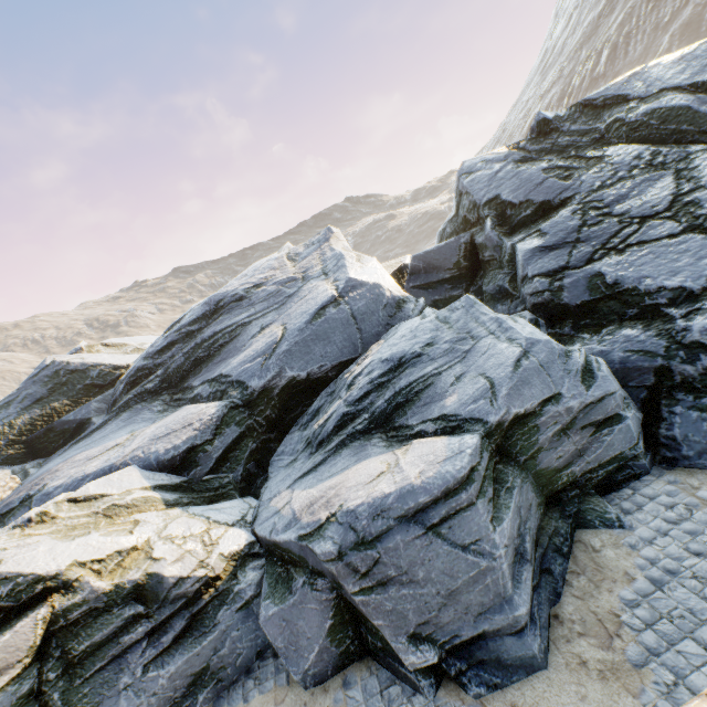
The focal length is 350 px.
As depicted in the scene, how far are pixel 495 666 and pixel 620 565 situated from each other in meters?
2.29

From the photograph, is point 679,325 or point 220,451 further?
point 220,451

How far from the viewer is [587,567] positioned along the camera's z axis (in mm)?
5129

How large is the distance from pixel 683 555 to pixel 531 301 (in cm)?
547

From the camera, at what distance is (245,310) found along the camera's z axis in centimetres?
1334

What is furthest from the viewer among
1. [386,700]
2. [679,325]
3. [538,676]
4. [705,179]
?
[705,179]

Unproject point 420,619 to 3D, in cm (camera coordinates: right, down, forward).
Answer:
(85, 337, 448)

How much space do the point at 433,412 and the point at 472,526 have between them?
2009 millimetres

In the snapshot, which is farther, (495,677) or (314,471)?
(314,471)

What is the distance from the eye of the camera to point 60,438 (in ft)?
49.3

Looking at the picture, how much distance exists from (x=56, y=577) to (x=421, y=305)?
32.1 ft

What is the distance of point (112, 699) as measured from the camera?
5.02 m

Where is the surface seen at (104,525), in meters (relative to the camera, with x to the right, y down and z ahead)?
(-4.51, 3.11, 6.41)

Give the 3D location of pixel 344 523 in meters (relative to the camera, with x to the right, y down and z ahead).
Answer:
(-0.13, 2.39, 4.98)

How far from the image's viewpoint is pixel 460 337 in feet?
24.0

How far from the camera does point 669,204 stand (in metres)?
7.16

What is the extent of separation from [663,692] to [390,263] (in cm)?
1547

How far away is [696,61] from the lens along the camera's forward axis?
8852 millimetres

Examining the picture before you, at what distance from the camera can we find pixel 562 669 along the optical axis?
4.16 metres

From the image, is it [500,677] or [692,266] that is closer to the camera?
[500,677]

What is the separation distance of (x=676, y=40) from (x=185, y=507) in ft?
274

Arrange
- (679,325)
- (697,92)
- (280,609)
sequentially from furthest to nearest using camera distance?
(697,92)
(679,325)
(280,609)

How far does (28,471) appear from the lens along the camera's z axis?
13742 mm
